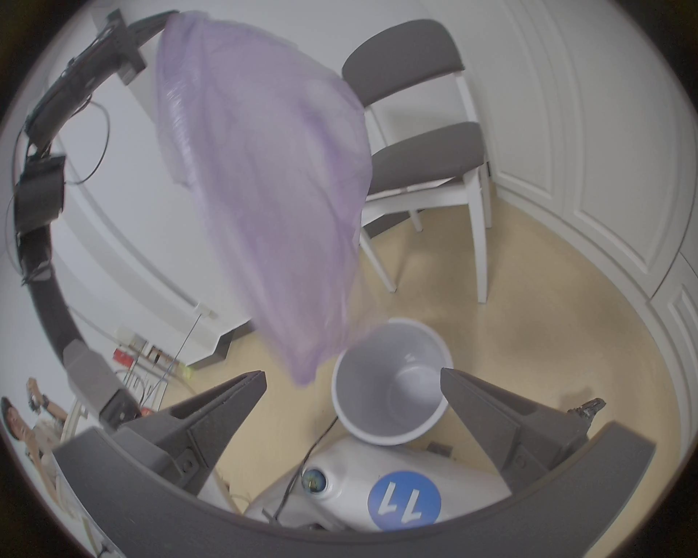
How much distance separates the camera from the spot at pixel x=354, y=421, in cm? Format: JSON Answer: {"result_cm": 28}
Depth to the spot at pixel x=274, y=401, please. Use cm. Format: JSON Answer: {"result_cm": 66}
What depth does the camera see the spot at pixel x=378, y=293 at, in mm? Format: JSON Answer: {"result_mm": 781}
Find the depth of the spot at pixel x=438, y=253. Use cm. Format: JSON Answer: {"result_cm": 74}
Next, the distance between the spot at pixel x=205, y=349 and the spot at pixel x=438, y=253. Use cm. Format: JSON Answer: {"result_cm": 144}
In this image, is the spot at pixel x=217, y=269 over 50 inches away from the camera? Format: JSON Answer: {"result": false}
